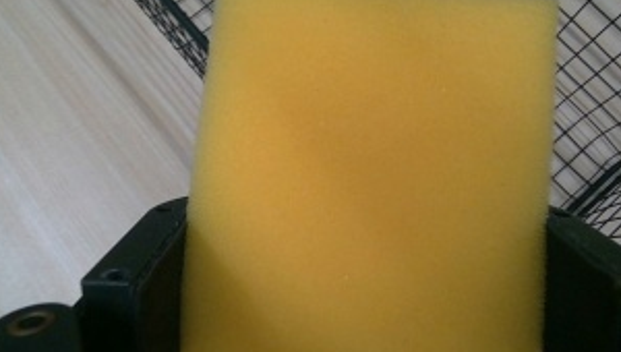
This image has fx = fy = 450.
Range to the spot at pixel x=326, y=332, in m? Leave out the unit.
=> 0.080
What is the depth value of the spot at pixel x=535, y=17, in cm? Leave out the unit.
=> 8.5
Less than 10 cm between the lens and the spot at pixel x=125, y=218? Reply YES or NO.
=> NO.
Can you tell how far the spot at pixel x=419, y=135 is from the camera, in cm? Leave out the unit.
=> 8.3
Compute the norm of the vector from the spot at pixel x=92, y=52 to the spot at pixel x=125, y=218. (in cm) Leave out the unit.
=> 9.6
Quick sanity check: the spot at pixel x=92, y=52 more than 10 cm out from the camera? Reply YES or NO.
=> YES.
